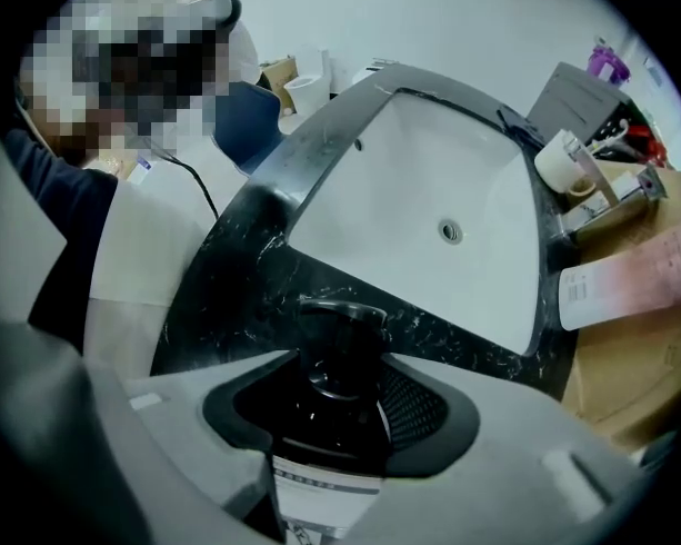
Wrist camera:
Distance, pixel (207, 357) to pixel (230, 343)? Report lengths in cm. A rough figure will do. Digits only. 4
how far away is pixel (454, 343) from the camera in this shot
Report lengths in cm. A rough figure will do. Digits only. 12
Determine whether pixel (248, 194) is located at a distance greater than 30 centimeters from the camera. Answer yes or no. No.
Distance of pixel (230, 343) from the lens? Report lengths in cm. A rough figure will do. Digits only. 13
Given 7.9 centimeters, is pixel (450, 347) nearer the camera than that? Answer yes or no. No.
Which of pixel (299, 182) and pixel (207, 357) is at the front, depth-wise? pixel (207, 357)
